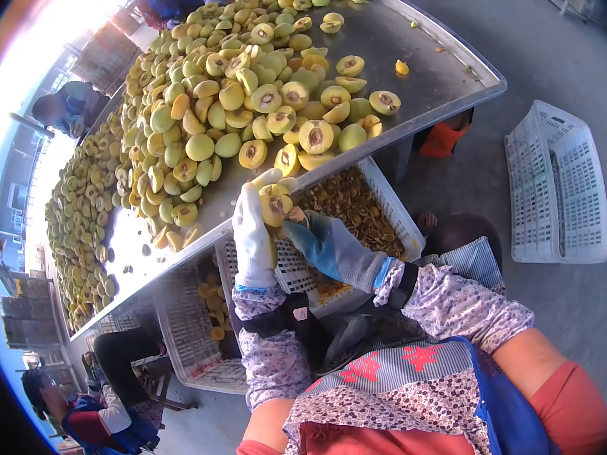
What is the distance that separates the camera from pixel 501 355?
6.09 inches

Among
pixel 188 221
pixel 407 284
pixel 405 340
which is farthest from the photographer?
pixel 188 221

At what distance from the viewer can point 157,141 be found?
1.401 ft

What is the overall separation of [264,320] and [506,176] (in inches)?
35.27

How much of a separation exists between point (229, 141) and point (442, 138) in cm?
58.0

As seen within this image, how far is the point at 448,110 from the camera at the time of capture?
0.994ft

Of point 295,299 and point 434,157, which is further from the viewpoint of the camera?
point 434,157

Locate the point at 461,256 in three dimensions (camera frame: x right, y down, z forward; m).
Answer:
(0.211, 0.041, 0.260)

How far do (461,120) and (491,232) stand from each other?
421 millimetres

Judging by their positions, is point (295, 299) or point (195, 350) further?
point (195, 350)

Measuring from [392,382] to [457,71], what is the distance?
590 millimetres

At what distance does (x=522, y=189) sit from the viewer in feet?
1.632

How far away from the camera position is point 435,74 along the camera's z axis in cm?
36.5

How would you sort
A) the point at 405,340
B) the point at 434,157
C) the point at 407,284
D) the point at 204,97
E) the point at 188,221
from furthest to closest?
the point at 434,157, the point at 188,221, the point at 204,97, the point at 405,340, the point at 407,284

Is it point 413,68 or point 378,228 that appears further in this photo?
point 378,228

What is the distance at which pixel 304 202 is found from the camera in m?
0.696

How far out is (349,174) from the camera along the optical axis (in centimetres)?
68.2

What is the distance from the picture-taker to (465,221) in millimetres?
288

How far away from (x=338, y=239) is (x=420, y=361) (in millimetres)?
184

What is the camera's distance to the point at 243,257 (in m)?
0.308

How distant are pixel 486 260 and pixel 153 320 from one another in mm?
1354

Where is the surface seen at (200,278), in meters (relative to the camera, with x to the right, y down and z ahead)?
(-0.427, 0.212, 0.885)

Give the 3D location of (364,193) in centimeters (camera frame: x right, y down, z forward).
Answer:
(18.5, -10.4, 69.1)
